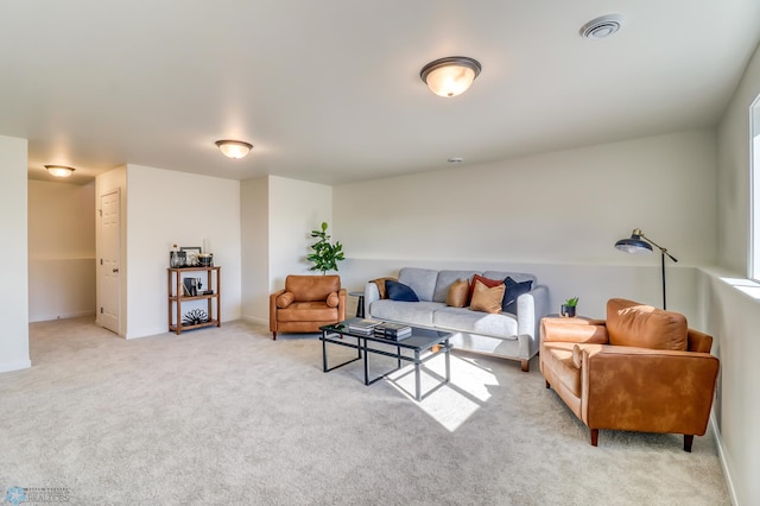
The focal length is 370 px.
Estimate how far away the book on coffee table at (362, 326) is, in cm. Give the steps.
Endpoints: (349, 323), (382, 323)
Actual size ~ 32.6 cm
Apparent size = 382 - 349 = 33 px
Distance from the camera = focal length * actual size / apparent size = 370 * 32.6 / 33 = 365.5 cm
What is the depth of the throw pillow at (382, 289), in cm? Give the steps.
Endpoints: (370, 281), (396, 281)
Actual size ~ 36.8 cm
Apparent size = 396 - 370 = 26 px
Distance from the camera = focal length * actual size / apparent size = 370 * 36.8 / 26 = 523.7 cm
